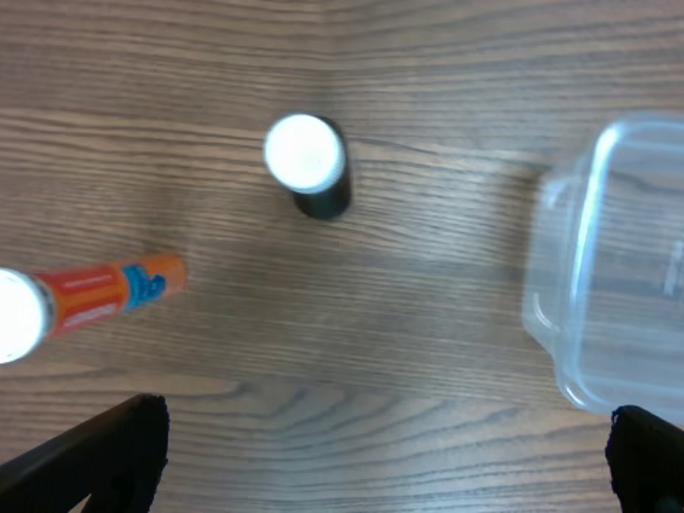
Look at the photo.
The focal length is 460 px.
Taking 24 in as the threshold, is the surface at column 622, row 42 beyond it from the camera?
no
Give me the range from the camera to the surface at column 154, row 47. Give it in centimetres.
29.7
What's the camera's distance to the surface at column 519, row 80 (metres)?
0.278
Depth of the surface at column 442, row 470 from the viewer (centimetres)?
30.0
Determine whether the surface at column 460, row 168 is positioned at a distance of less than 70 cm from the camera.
yes
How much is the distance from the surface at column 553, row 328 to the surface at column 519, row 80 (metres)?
0.158
